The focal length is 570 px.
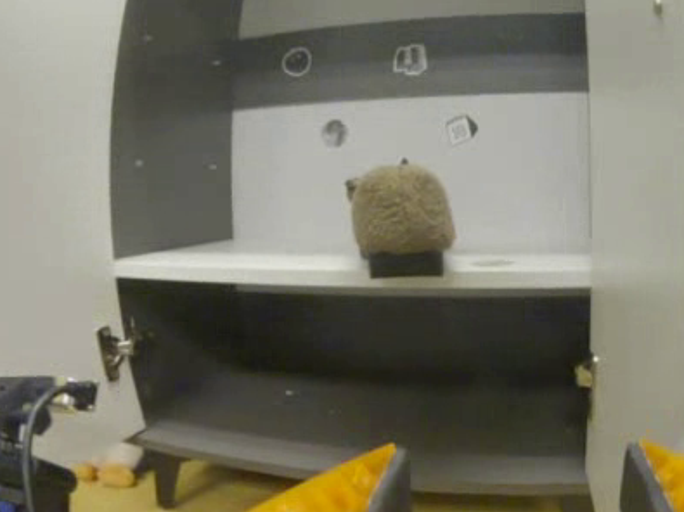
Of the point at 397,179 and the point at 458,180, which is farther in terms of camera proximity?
the point at 458,180

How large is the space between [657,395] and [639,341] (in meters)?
0.040

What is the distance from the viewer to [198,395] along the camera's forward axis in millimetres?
646

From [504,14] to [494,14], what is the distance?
0.045 feet

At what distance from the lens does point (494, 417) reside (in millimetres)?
523

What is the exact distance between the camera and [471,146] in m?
0.670

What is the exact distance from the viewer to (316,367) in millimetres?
734

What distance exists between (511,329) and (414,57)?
416mm

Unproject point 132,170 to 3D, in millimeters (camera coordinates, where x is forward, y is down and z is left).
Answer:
(586, -102, 241)

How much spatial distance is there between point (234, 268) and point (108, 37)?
0.996ft

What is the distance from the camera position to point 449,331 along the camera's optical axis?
67.2 centimetres

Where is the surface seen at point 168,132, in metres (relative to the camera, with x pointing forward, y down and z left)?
(0.644, -0.164, 0.220)

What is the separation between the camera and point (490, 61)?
0.645 metres

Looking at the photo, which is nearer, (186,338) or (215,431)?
(215,431)

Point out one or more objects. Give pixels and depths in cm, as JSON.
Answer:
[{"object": "grey-and-white shoe cabinet", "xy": [179, 121], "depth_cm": 66.5}]

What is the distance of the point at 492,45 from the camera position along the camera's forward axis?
2.104 ft

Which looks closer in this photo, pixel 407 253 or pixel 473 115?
pixel 407 253

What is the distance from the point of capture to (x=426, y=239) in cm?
36.4
